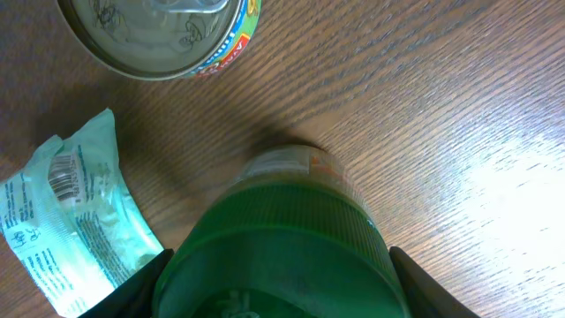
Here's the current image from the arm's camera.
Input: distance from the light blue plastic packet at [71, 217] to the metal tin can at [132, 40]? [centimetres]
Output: 8.5
